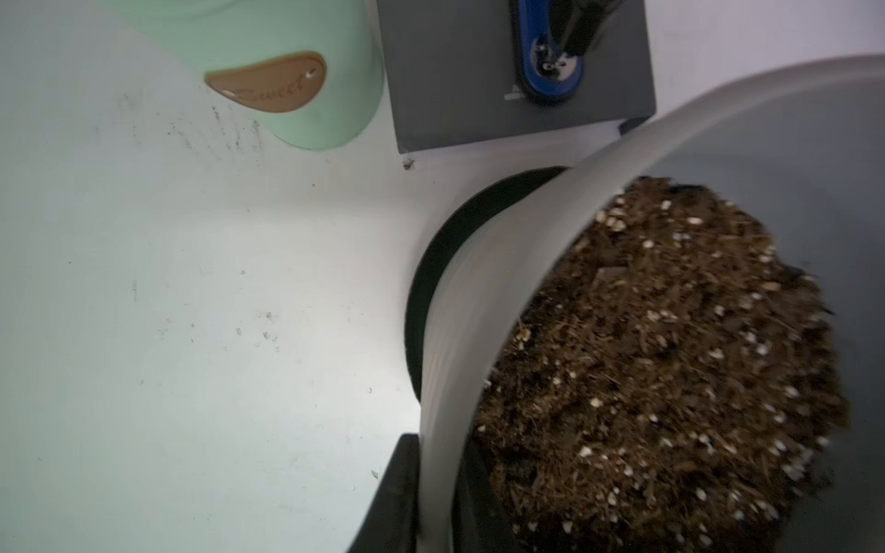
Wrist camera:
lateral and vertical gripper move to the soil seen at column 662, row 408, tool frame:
Right: 4.1 in; down: 1.1 in.
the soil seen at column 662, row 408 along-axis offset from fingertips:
1.5 in.
